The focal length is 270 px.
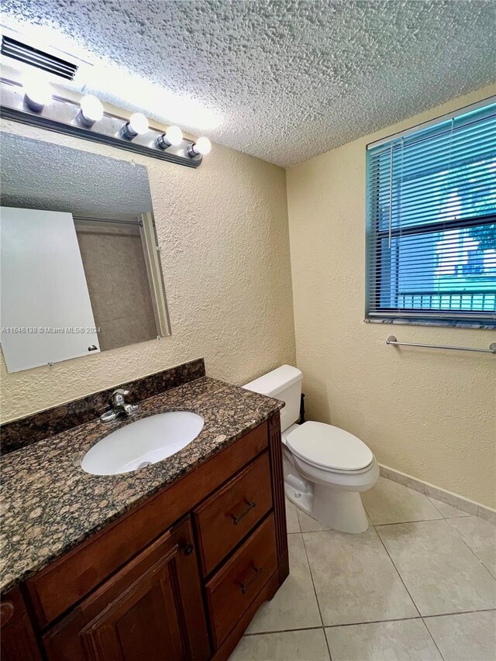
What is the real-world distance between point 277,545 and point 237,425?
0.65 metres

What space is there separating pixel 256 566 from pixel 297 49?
1837mm

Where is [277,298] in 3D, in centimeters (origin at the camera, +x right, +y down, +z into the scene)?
(21, -22, 186)

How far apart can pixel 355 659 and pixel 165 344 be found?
1.40 meters

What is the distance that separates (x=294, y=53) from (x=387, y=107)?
1.98 feet

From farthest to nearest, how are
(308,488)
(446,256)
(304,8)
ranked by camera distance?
(308,488)
(446,256)
(304,8)

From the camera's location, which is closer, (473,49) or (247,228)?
(473,49)

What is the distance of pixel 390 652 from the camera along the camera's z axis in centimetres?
97

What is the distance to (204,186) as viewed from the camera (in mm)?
1378

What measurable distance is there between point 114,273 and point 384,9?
120cm

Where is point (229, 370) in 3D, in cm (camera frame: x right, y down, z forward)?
(-11, 23, 158)

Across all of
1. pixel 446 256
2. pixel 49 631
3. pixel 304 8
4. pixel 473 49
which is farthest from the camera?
pixel 446 256

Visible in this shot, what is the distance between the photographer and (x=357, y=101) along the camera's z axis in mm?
1164

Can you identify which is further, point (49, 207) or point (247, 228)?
point (247, 228)

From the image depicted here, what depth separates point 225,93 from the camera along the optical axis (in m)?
1.05

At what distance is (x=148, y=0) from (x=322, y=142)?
42.0 inches

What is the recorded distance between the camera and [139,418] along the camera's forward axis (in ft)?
3.50

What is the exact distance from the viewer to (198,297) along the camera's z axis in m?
1.39

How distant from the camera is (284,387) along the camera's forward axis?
1617mm

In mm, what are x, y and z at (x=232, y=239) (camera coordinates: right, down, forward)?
(-90, -520, 1529)

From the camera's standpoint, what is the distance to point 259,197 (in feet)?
5.46

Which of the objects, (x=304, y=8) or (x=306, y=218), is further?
(x=306, y=218)

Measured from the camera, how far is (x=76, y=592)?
23.0 inches
